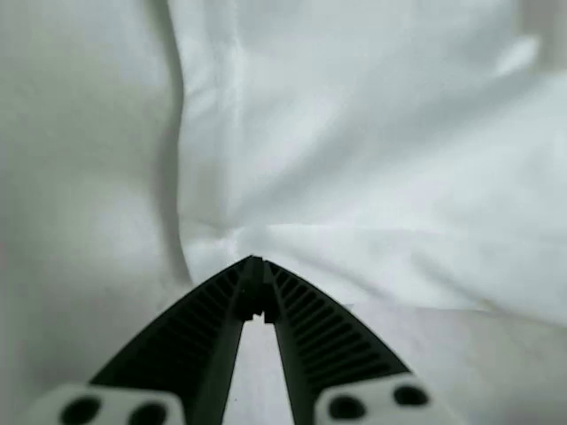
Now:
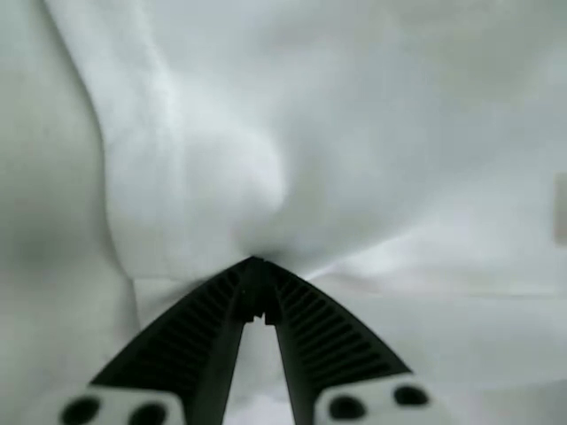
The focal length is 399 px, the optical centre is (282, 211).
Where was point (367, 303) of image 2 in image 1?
[370, 247]
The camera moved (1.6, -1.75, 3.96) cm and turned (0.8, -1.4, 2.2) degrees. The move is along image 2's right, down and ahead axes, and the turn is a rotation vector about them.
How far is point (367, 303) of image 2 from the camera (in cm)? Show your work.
Same point in image 1: (370, 247)
Lens distortion: small
Without the rotation = (370, 247) rotated by (-0.8, 1.4, -2.2) degrees = (382, 249)
Disparity in y = 249 - 303 = -54 px
Pixels from centre = 249 - 211 = 38 px
Depth = (focal length * move down - pixels from centre * move ahead) / disparity = (399 * (-1.75) - 38 * 3.96) / (-54) = (-698.25 - 150.48) / (-54) = -848.73 / (-54) = 15.7 cm
